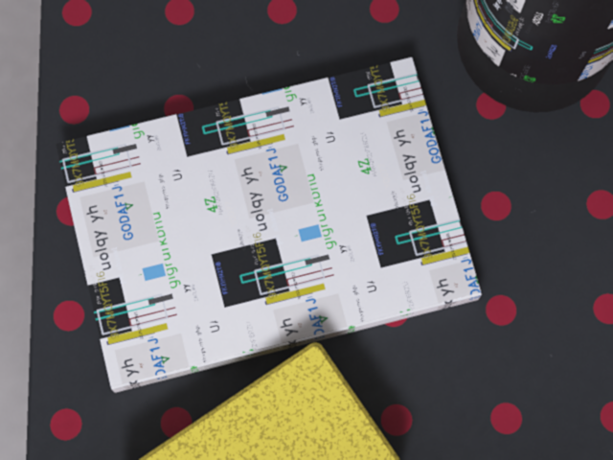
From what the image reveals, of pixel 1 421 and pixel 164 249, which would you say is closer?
pixel 164 249

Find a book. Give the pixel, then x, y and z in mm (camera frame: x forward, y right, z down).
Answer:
(265, 223), at (648, -19, -3)

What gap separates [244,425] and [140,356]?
6.2 centimetres

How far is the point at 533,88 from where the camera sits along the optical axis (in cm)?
64.5

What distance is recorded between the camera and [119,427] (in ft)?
2.09

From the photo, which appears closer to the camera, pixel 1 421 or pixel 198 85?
pixel 198 85

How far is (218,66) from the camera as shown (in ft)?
2.23

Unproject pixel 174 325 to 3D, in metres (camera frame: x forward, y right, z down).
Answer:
(0.637, -0.060, 0.043)

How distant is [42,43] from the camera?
2.240 ft

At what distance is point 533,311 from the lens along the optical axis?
653 mm

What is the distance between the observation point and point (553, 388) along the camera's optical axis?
64.4 centimetres

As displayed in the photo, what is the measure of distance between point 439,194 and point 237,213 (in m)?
0.09

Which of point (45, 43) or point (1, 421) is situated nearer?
point (45, 43)

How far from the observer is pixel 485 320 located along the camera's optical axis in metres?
0.65

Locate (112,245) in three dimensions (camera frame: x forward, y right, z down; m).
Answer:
(0.645, -0.089, 0.007)

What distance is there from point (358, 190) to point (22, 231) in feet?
2.84

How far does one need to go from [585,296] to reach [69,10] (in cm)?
28.5

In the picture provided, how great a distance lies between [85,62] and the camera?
26.78 inches
